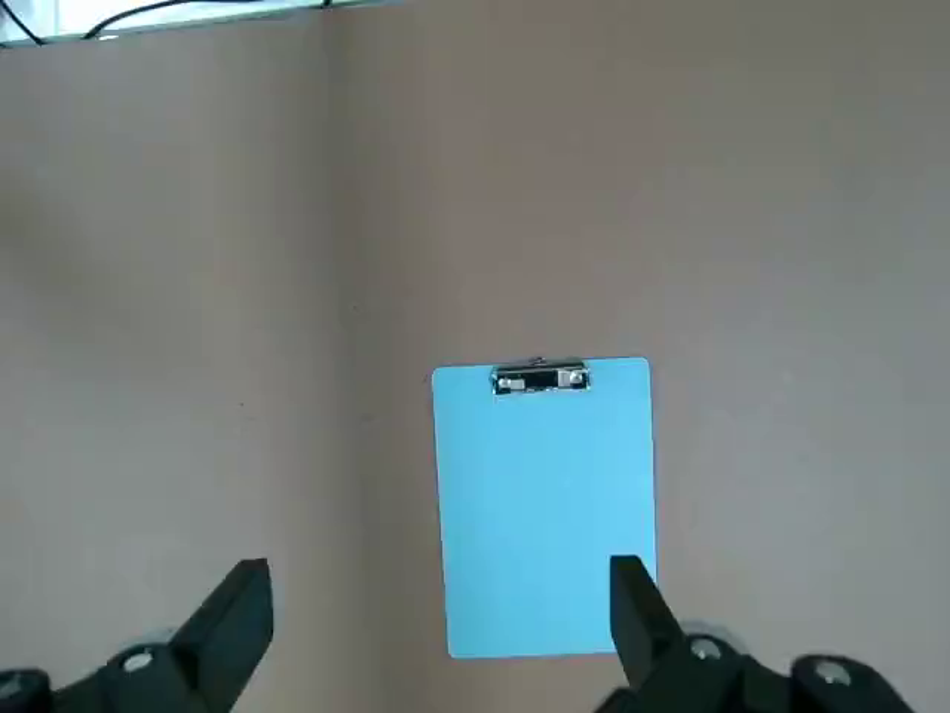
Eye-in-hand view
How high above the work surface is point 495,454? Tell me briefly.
Relative to the work surface, the height of point 495,454 is 0.000 metres.

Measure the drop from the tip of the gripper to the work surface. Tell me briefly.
To bring its tips level with the work surface, the hand must descend 0.435 metres.

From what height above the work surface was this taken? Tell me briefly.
The camera is 0.588 metres above the work surface.

